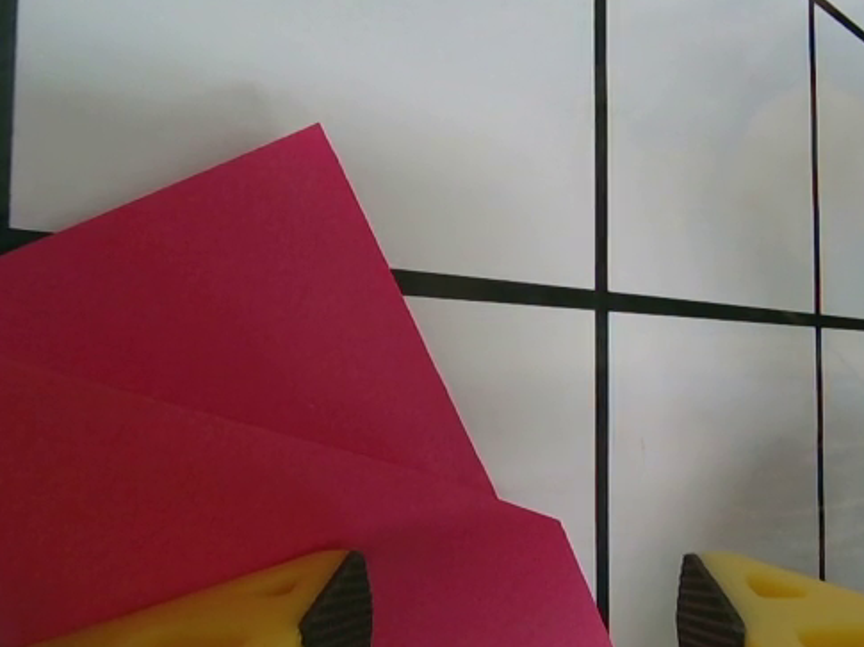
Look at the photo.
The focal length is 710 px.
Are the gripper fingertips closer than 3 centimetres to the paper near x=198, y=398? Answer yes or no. no
